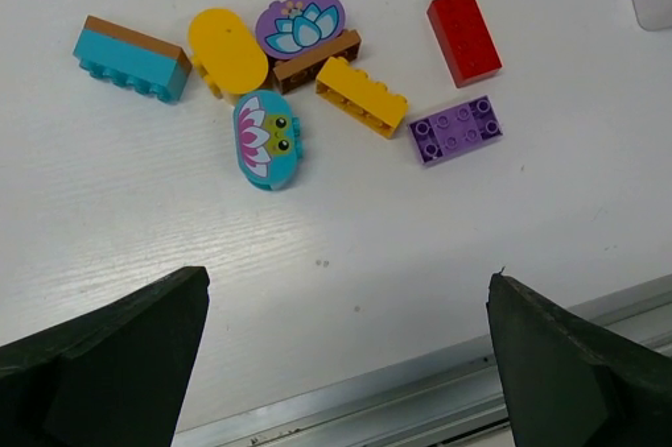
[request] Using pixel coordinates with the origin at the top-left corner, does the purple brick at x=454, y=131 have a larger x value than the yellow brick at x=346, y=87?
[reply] Yes.
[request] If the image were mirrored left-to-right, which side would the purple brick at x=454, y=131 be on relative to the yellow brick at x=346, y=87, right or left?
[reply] Left.
